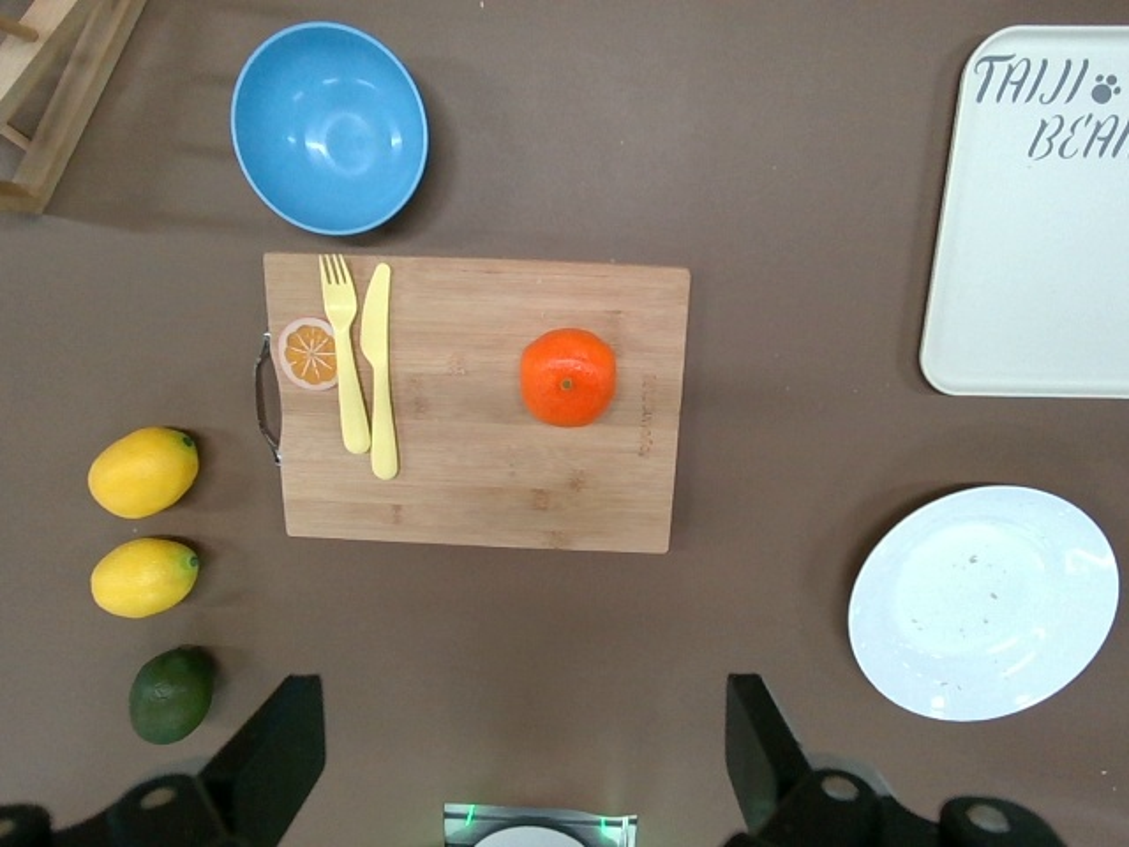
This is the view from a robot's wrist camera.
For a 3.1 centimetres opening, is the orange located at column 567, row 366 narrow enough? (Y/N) N
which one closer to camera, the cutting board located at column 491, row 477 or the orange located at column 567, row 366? the orange
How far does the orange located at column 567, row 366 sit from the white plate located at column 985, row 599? about 432 millimetres
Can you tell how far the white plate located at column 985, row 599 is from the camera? about 599 millimetres
